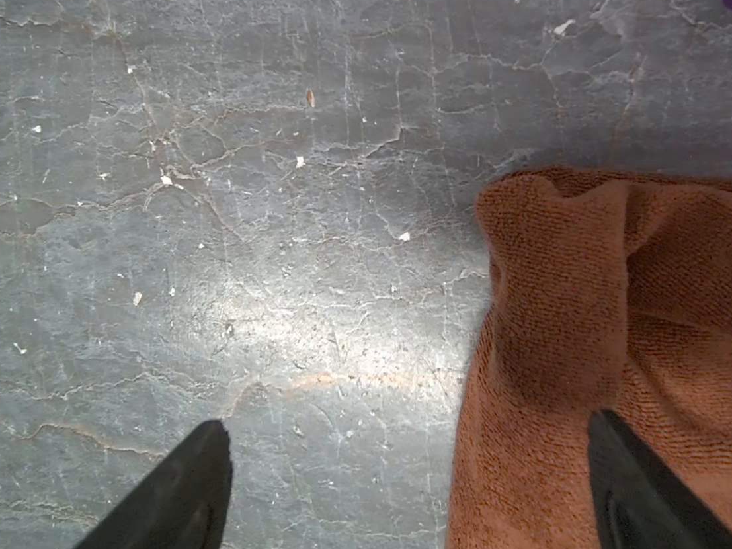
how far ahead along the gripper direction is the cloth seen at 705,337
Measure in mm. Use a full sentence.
The forward offset of the cloth seen at 705,337 from the gripper's fingertips along the tool axis is 45 mm.
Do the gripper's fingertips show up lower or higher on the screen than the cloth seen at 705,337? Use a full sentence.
In the image, the gripper's fingertips appear lower than the cloth seen at 705,337.
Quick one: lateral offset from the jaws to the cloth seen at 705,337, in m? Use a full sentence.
I need to move sideways to line up with the cloth seen at 705,337, and the move is 0.092 m to the right.
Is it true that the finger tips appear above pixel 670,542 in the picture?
Yes.
